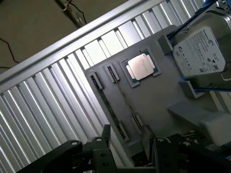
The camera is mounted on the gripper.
<question>What is the distance between the camera and the silver hard drive near (199, 54)? Report lengths in centimetres. Digits only.</question>
<answer>19.6</answer>
<question>the square silver processor near (141, 67) broader than 7.5 cm
Return a boolean.</question>
<answer>false</answer>
<question>Can you tell how far the ram near (110, 110) is from the camera? Report lengths in centimetres. Digits only.</question>
<answer>28.1</answer>
<question>Guess how far the gray parts holder near (155, 104) is from the lens. Report lengths in centimetres. Digits only.</question>
<answer>28.4</answer>
<question>How far does the square silver processor near (141, 67) lie from the point of view of this shot? Report lengths in centimetres. Digits only.</question>
<answer>26.9</answer>
